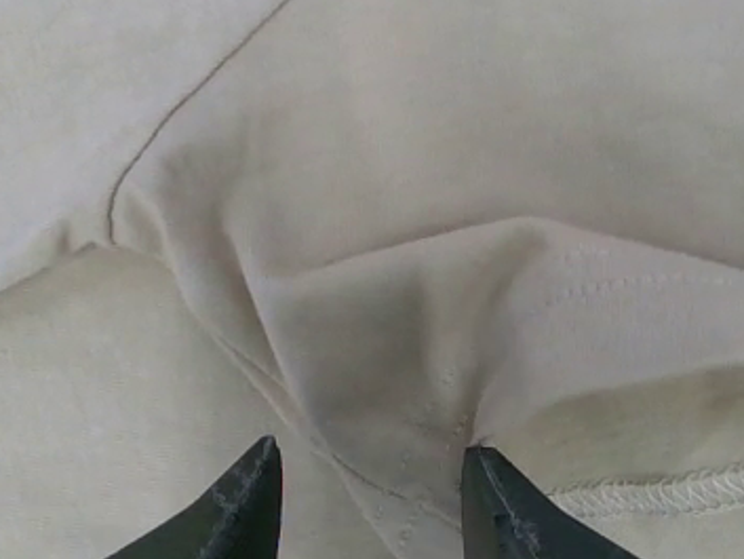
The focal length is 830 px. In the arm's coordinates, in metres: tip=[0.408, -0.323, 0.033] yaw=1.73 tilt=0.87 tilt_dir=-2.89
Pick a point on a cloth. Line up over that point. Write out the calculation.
Cloth: at (639, 171)
Spot straight below the gripper: (380, 463)
Gap right in the image ≈ 0.048 m
Gap up in the image ≈ 0.054 m
Image right, in the arm's axes = (cos(yaw), sin(yaw)) = (cos(1.73), sin(1.73)) = (-0.159, 0.987)
Image up, in the arm's axes = (-sin(yaw), cos(yaw)) = (-0.987, -0.159)
Move = gap right × image right + gap up × image up = 0.048 × (-0.159, 0.987) + 0.054 × (-0.987, -0.159) = (-0.061, 0.039) m
Target = tip + move = (0.408, -0.323) + (-0.061, 0.039) = (0.347, -0.284) m
Length of the move = √((-0.061)² + 0.039²) = 0.072 m
Lined up before moving (within 0.02 m)? 0.072 ≥ 0.02, so no
